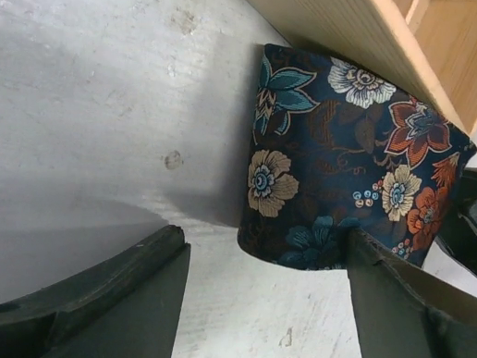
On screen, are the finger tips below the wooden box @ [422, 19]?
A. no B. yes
B. yes
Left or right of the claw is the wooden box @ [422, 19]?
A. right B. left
A. right
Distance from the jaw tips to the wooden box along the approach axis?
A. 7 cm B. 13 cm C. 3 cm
B. 13 cm
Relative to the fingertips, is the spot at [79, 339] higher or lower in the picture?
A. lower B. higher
A. lower
